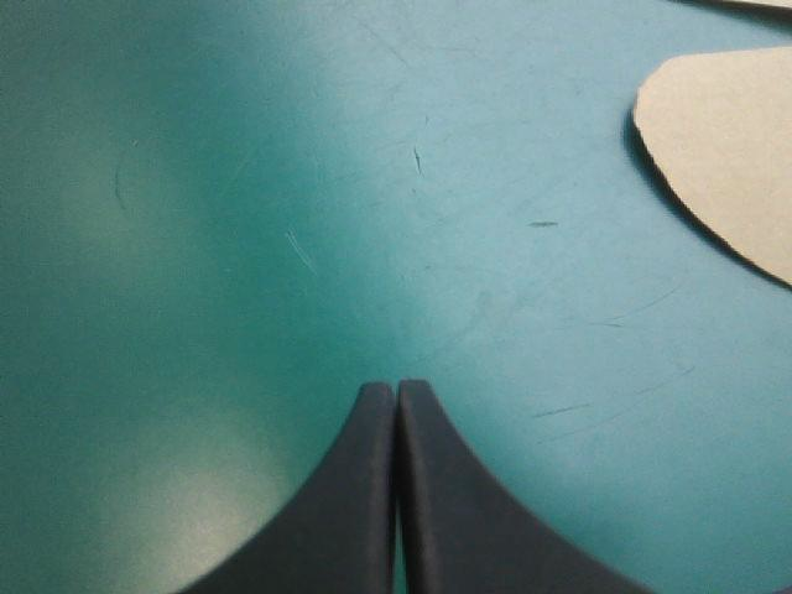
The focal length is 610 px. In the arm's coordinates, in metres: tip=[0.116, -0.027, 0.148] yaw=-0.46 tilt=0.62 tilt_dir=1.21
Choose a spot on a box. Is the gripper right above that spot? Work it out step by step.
Box: at (731, 147)
Spot straight below the gripper: (413, 425)
Error right in the picture ~ 0.106 m
Error up in the picture ~ 0.086 m
Picture right, in the arm's axes = (cos(yaw), sin(yaw)) = (cos(-0.46), sin(-0.46)) = (0.896, -0.444)
Picture up, in the arm's axes = (-sin(yaw), cos(yaw)) = (0.444, 0.896)
Move = error right * picture right + error up * picture up = 0.106 * (0.896, -0.444) + 0.086 * (0.444, 0.896) = (0.133, 0.030) m
New position = tip + move = (0.116, -0.027) + (0.133, 0.030) = (0.249, 0.003) m
Distance to move = sqrt(0.133**2 + 0.030**2) = 0.136 m
Lined up (within 0.02 m)? 0.136 >= 0.02, so no
